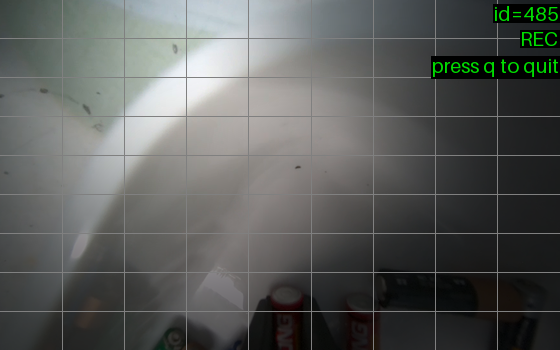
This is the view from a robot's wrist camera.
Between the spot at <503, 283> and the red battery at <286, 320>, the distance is 9 cm.
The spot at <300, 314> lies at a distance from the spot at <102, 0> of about 15 cm.
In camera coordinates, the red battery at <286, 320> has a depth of 8 cm.
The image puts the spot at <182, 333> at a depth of 10 cm.
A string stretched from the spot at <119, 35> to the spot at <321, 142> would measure 10 cm.
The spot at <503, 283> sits 9 cm from the camera.
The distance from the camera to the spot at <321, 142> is 9 cm.
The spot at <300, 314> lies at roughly 9 cm from the camera.
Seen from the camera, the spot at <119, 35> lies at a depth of 10 cm.
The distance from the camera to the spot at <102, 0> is 10 cm.
